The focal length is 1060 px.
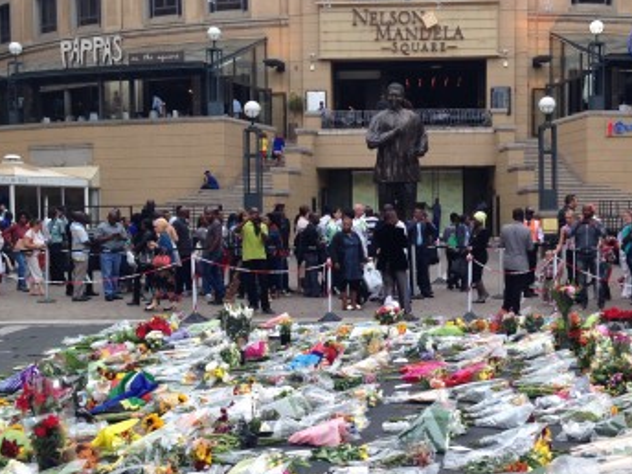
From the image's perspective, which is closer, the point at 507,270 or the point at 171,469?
the point at 171,469

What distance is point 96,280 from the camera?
2643 cm

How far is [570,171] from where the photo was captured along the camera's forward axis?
3752 cm

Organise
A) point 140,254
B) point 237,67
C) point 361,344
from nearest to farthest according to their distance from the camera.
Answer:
point 361,344, point 140,254, point 237,67

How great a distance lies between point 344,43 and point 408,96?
4.79 meters

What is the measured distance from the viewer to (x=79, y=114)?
150ft

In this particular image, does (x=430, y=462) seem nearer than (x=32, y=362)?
Yes

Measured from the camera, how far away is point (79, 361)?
13026mm

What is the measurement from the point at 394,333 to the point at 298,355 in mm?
2022

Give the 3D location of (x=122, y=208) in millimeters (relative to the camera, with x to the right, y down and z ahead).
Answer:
(-6991, -1027, 38963)

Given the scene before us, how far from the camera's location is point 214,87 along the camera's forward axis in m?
39.7

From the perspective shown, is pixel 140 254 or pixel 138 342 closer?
pixel 138 342

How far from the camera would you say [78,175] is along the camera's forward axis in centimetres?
3712

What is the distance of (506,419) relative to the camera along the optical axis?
31.8 ft

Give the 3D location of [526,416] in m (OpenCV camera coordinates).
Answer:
(1.96, 1.68, 9.75)

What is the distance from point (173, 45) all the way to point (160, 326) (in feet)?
104

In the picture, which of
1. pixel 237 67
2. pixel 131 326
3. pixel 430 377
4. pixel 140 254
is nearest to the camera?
pixel 430 377

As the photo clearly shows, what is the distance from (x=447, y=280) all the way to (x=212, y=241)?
6.00 metres

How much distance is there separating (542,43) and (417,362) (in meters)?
32.2

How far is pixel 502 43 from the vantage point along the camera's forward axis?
139 feet

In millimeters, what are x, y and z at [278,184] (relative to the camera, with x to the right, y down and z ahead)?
(-1279, -1795, 36486)

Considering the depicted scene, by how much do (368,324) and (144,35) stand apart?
32.3 m

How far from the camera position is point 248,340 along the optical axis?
1440cm
